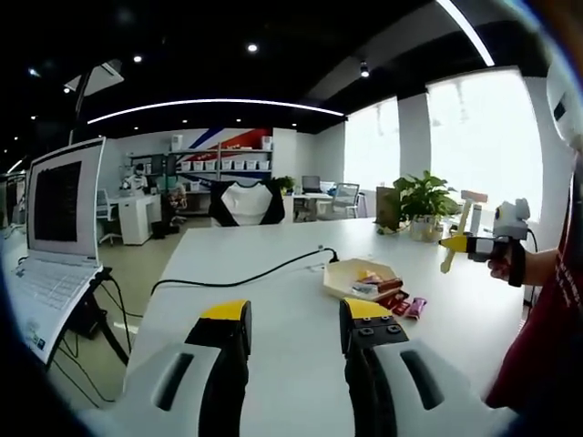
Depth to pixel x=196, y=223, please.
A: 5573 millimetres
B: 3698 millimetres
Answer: B
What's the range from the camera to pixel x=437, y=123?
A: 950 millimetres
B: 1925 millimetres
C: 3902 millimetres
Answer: B
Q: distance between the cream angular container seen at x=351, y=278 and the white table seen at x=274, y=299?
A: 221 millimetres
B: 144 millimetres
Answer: A
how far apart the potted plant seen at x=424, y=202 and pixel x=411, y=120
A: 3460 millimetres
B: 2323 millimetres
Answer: B
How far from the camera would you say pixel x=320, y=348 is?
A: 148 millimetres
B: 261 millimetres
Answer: B
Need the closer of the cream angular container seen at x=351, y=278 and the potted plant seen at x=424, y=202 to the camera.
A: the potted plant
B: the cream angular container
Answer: B
